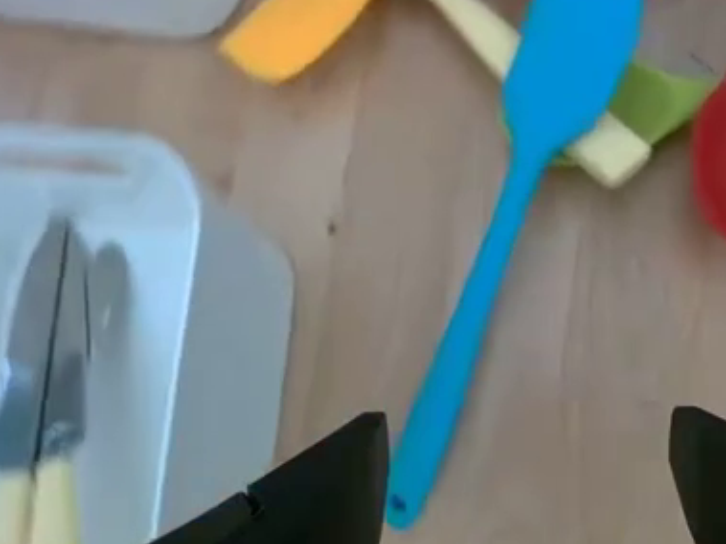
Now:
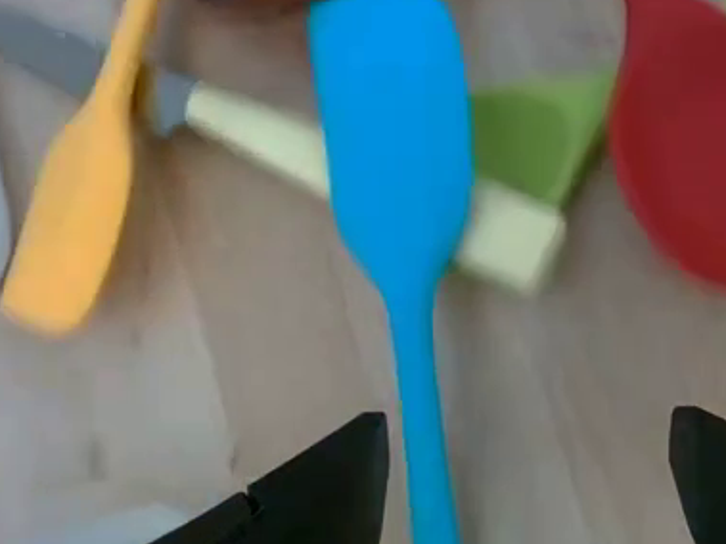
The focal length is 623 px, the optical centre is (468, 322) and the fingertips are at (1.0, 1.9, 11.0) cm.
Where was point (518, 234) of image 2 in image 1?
[618, 150]
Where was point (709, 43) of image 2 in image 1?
out of view
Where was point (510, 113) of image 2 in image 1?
[641, 80]
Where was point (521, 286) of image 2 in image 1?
[606, 182]
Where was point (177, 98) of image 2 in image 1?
out of view
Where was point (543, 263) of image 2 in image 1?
[626, 174]
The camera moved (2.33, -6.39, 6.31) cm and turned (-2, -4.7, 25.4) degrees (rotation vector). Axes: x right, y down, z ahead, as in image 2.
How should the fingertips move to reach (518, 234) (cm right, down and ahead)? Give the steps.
Match in image 1: (618, 150)
Lens distortion: small
Without the rotation = (618, 150) rotated by (2, 4.7, -25.4) degrees = (577, 63)
Disparity in y = 63 - 234 = -171 px
Pixels from centre = 63 - 322 = -259 px
Depth = (focal length · move down - pixels from centre · move ahead) / disparity = (623 · (-6.39) - (-259) · 6.31) / (-171) = (-3980.97 - (-1634.29)) / (-171) = -2346.68 / (-171) = 13.7 cm
Right of the camera = (x - centre x) · depth / focal length = (518 - 468) · 13.7 / 623 = 1.1 cm
Down from the camera = (y - centre y) · depth / focal length = (234 - 322) · 13.7 / 623 = -1.9 cm
From the fingertips = (right, down, depth) - fingertips = (1.1, -1.9, 13.7) - (1.0, 1.9, 11.0) = (0.1, -3.8, 2.7) cm
Between the fingers? no
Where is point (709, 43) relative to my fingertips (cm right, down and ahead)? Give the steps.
Match in image 1: out of view, so can't triangulate
Estimated depth ≈ 12.7 cm
Right of the camera = (x - centre x) · depth / focal length = (709 - 468) · 12.7 / 623 = 4.9 cm
Down from the camera = (y - centre y) · depth / focal length = (43 - 322) · 12.7 / 623 = -5.7 cm
From the fingertips = (right, down, depth) - fingertips = (4.9, -5.7, 12.7) - (1.0, 1.9, 11.0) = (3.9, -7.6, 1.7) cm
Between the fingers? no
